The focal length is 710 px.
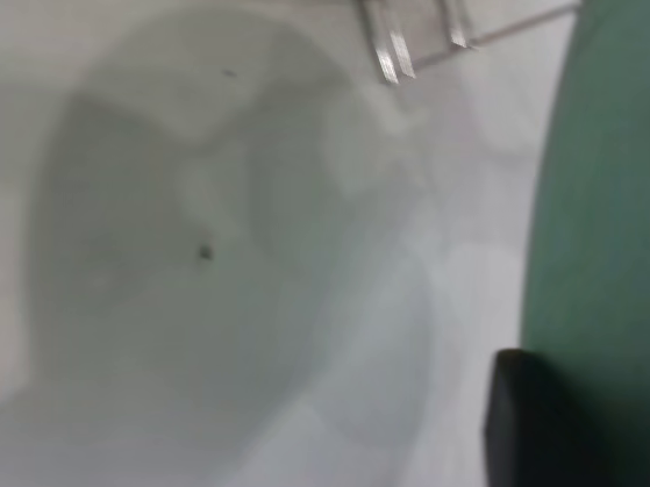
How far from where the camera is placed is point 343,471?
0.266 meters

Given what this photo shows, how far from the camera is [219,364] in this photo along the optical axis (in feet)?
0.729

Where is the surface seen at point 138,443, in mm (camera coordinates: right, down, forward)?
(-51, 55, 195)

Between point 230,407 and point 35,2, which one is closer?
point 35,2

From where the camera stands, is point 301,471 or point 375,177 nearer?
point 301,471

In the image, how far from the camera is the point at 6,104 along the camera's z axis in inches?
6.94

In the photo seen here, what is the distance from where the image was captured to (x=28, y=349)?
173 mm

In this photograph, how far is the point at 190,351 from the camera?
0.700ft

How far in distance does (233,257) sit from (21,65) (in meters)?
0.086

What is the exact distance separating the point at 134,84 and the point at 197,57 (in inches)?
1.18

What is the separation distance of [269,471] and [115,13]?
5.92 inches

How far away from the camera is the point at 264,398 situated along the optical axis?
23.7 centimetres

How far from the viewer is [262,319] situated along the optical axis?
241mm

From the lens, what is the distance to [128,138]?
20.5 centimetres

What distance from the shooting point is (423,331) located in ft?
1.074

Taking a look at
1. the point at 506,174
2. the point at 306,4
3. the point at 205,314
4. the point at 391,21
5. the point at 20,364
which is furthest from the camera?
the point at 506,174

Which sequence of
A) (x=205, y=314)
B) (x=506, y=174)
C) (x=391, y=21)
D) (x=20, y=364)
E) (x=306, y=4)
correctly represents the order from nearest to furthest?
(x=20, y=364), (x=205, y=314), (x=306, y=4), (x=391, y=21), (x=506, y=174)

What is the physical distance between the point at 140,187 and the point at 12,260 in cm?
4.5

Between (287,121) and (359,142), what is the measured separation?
0.158 ft

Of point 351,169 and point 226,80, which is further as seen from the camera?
point 351,169

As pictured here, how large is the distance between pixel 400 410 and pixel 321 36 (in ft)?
0.524

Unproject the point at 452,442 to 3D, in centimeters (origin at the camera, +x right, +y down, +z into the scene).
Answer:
(6.0, 9.4, 33.7)

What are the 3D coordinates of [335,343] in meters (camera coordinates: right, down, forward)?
(0.004, 0.038, 0.272)
